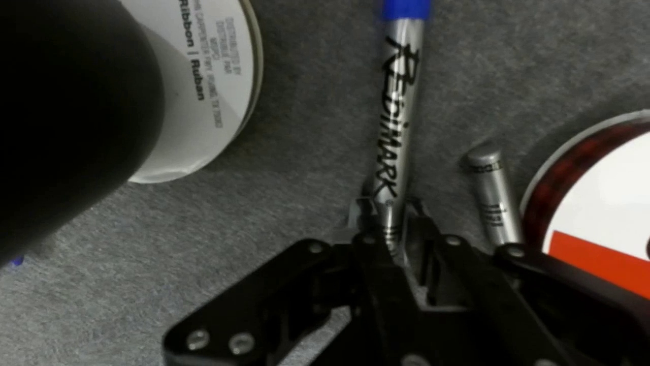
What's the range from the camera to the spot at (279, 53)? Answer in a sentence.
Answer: Seen from the camera, the spot at (279, 53) lies at a depth of 15.9 centimetres.
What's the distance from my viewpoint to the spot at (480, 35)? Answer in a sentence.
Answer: The spot at (480, 35) has a depth from the camera of 15.5 centimetres.
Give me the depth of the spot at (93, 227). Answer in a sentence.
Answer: The distance from the camera to the spot at (93, 227) is 19.0 centimetres.
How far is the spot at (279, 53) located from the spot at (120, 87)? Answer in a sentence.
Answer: Measured in 3D, the distance from the spot at (279, 53) to the spot at (120, 87) is 7.2 centimetres.
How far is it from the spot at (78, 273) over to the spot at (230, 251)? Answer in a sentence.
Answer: From the spot at (78, 273) to the spot at (230, 251) it is 8.5 centimetres.
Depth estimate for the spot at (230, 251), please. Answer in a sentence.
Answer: Looking through the camera, the spot at (230, 251) is about 19.3 centimetres away.
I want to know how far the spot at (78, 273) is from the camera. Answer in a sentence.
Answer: The camera sees the spot at (78, 273) at a depth of 20.0 centimetres.
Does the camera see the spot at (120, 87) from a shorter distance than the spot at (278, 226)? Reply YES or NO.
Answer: YES.
